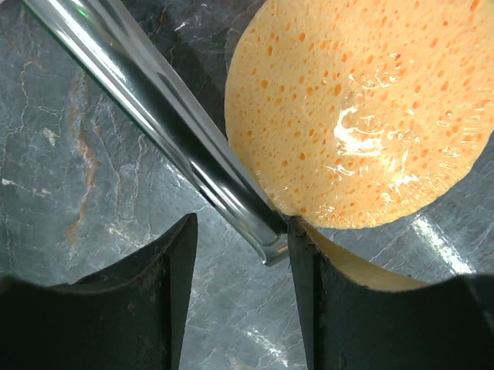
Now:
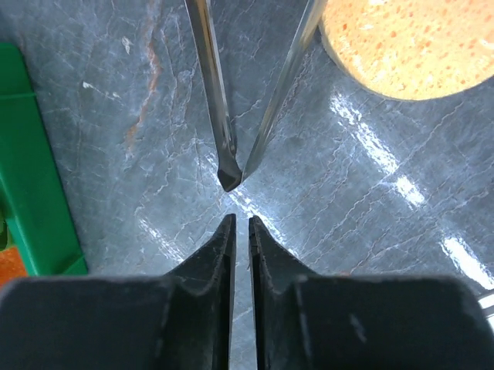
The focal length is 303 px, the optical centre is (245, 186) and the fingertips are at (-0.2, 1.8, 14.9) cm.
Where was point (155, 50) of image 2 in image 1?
[87, 142]
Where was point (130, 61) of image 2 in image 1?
[58, 154]
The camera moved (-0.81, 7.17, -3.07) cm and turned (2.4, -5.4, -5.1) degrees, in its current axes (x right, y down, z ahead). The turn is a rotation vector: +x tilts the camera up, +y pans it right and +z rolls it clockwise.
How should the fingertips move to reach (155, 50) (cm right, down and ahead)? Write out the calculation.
Match in image 1: (87, 142)
Lens distortion: small
Corrected for the turn = (87, 142) rotated by (-2.4, 5.4, 5.1) degrees = (126, 145)
Parallax in y = 145 - 50 = 95 px
Pixels from centre = 145 - 186 = -41 px
Depth = (focal length × move down - pixels from centre × move ahead) / parallax = (303 × 7.17 - (-41) × (-3.07)) / 95 = (2172.51 - 125.87) / 95 = 2046.64 / 95 = 21.5 cm
Right of the camera = (x - centre x) × depth / focal length = (155 - 245) × 21.5 / 303 = -6.4 cm
Down from the camera = (y - centre y) × depth / focal length = (50 - 186) × 21.5 / 303 = -9.7 cm
From the fingertips = (right, down, depth) - fingertips = (-6.4, -9.7, 21.5) - (-0.2, 1.8, 14.9) = (-6.2, -11.5, 6.6) cm
Between the fingers? no
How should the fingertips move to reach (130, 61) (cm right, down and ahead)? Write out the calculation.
Match in image 1: (58, 154)
Lens distortion: small
Corrected for the turn = (58, 154) rotated by (-2.4, 5.4, 5.1) degrees = (99, 154)
Parallax in y = 154 - 61 = 93 px
Pixels from centre = 154 - 186 = -32 px
Depth = (focal length × move down - pixels from centre × move ahead) / parallax = (303 × 7.17 - (-32) × (-3.07)) / 93 = (2172.51 - 98.24) / 93 = 2074.27 / 93 = 22.3 cm
Right of the camera = (x - centre x) × depth / focal length = (130 - 245) × 22.3 / 303 = -8.5 cm
Down from the camera = (y - centre y) × depth / focal length = (61 - 186) × 22.3 / 303 = -9.2 cm
From the fingertips = (right, down, depth) - fingertips = (-8.5, -9.2, 22.3) - (-0.2, 1.8, 14.9) = (-8.3, -11.0, 7.4) cm
Between the fingers? no
